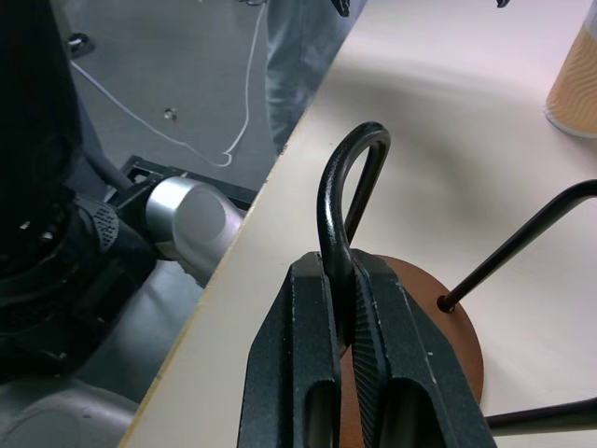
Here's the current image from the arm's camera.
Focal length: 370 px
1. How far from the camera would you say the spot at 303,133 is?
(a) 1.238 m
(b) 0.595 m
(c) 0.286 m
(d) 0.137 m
c
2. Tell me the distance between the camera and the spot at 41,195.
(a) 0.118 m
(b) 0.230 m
b
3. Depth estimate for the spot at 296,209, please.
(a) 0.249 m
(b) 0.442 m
a
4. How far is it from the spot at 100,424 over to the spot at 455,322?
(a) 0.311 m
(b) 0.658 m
a
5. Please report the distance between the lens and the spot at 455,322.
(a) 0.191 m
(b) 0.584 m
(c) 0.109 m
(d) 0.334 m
a
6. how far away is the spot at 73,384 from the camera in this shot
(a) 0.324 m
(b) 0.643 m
a
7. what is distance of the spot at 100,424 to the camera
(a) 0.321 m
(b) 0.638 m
a
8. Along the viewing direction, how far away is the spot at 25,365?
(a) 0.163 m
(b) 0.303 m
b
